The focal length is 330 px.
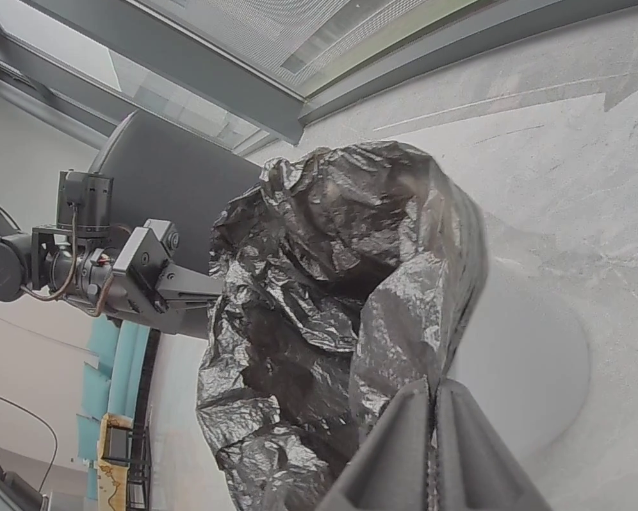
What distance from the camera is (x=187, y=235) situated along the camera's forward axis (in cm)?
46.1

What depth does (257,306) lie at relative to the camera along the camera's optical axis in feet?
0.846

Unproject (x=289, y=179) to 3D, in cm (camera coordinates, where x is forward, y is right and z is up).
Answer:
(21.0, -2.0, 4.7)

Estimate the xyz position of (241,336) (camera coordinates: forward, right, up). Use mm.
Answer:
(257, -59, -61)

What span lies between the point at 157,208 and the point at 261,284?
26.5 cm

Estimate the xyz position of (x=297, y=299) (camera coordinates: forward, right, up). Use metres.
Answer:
(0.255, -0.016, -0.032)

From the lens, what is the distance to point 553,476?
0.236 m

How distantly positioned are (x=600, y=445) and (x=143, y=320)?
0.438 m

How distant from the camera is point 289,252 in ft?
0.812

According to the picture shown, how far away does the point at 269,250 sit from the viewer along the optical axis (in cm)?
25.3

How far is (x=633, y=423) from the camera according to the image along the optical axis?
7.33 inches

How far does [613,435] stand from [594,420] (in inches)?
0.88

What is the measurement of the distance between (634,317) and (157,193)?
1.849ft

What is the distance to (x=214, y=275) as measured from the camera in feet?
0.959

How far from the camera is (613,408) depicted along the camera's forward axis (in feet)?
0.673

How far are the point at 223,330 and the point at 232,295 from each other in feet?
0.090

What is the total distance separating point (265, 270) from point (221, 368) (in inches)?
3.14

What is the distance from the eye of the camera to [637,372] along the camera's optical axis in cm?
19.4
